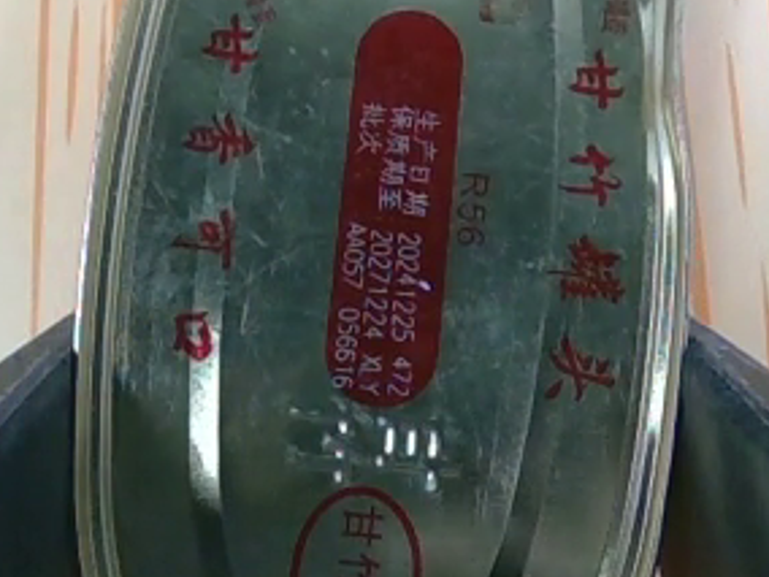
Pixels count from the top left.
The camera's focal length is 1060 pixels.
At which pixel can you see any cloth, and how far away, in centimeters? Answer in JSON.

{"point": null, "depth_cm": null}

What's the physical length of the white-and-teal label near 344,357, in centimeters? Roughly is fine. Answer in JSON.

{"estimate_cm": null}

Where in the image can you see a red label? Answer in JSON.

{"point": [380, 272]}

